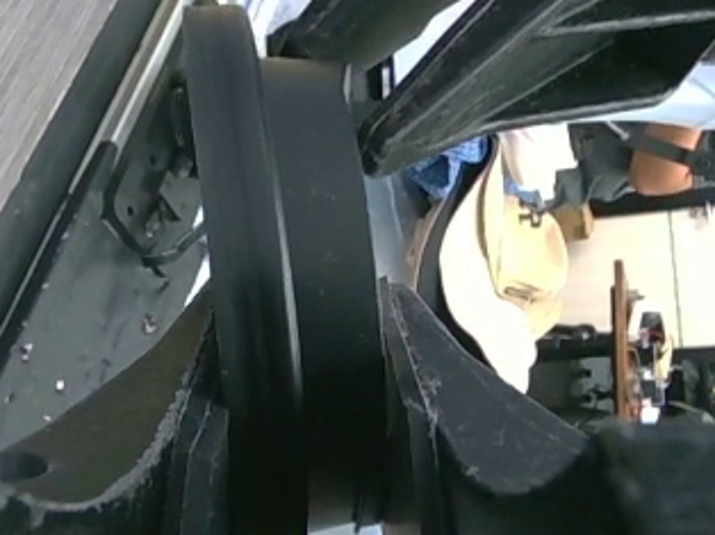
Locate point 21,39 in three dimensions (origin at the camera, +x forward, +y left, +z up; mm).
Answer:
(432, 168, 114)

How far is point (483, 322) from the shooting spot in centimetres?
94.8

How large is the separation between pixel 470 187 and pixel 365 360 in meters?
0.87

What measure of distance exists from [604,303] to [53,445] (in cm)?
403.1

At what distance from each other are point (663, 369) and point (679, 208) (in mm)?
1492

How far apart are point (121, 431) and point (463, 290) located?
872mm

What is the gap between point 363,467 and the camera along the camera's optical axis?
4.45 inches

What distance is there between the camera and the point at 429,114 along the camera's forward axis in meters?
0.14

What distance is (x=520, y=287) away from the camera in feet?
3.33

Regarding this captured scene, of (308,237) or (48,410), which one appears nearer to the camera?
(308,237)

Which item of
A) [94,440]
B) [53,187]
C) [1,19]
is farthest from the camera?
[53,187]

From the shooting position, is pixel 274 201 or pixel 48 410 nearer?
pixel 274 201

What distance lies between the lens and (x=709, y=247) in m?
4.27

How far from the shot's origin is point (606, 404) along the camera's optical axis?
3542mm

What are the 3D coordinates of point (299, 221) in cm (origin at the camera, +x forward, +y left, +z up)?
(10.7, 0.7, 0.6)

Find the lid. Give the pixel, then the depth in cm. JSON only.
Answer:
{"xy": [274, 199], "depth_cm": 10.3}

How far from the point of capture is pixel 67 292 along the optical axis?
452 millimetres

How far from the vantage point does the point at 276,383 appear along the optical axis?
10.1 cm
